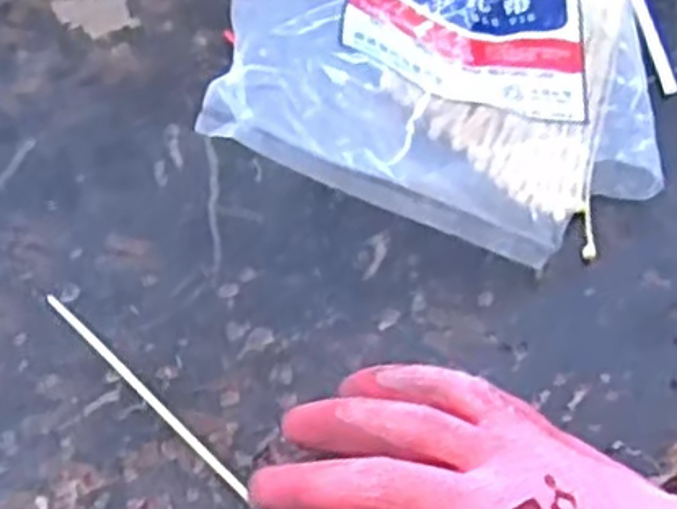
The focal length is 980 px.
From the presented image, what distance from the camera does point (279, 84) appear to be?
1.231 feet

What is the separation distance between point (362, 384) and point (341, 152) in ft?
0.292

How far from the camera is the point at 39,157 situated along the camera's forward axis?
0.432 meters

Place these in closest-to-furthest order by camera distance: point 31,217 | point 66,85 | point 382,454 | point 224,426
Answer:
1. point 382,454
2. point 224,426
3. point 31,217
4. point 66,85

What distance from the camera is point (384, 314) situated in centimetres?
40.1

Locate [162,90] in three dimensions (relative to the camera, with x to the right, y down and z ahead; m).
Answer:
(-0.084, -0.078, 0.459)

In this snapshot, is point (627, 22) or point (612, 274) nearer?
point (612, 274)

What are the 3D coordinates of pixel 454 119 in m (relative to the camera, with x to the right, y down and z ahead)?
(0.053, -0.061, 0.445)

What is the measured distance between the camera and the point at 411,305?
403 millimetres

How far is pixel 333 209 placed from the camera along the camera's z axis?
426 millimetres

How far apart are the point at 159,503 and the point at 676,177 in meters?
0.270

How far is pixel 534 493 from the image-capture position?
31.1 centimetres

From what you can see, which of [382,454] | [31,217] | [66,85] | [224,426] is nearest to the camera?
[382,454]

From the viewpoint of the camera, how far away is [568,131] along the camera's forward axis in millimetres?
438

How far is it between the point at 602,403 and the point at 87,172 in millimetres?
239

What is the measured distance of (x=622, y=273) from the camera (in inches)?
16.52

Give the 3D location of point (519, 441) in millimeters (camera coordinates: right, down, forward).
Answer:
(60, 62, 327)

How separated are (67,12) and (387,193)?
0.208m

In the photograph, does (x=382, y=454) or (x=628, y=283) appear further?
(x=628, y=283)

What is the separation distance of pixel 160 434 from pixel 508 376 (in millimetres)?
137

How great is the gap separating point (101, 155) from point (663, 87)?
0.270 meters

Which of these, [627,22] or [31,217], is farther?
[627,22]

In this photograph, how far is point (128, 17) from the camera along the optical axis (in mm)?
483
